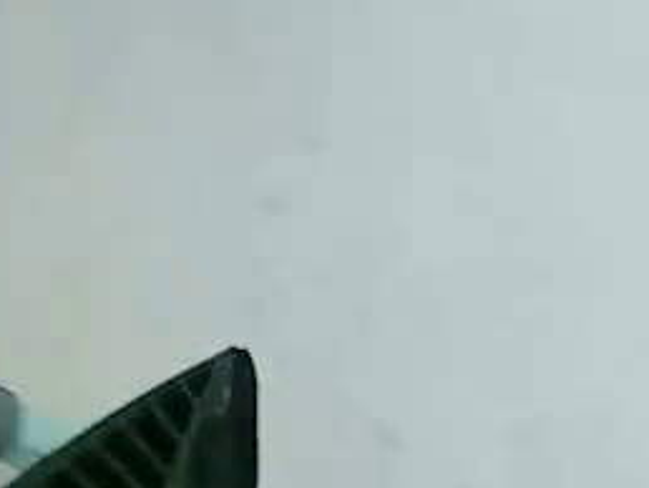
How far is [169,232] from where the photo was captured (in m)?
0.42

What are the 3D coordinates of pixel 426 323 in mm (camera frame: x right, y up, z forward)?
(36, -28, 406)

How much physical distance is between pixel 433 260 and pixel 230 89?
10.7 centimetres

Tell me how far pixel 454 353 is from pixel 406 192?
0.216 ft

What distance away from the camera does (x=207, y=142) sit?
17.14 inches

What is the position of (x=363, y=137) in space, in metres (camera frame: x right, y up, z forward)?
(0.015, 0.042, 0.439)

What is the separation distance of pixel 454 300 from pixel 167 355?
104 mm

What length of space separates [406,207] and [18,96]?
158 millimetres

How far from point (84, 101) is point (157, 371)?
0.380ft

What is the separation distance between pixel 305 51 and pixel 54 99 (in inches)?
3.99

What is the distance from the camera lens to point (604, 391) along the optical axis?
0.40 meters

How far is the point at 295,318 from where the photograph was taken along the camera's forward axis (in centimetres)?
40.5

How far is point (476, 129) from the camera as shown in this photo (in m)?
0.44

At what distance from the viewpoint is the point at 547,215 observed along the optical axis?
1.400 ft

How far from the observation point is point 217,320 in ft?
1.33

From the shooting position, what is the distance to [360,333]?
1.324ft

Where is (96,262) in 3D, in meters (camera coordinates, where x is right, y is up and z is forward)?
(-0.083, -0.007, 0.412)

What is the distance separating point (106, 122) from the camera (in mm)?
438
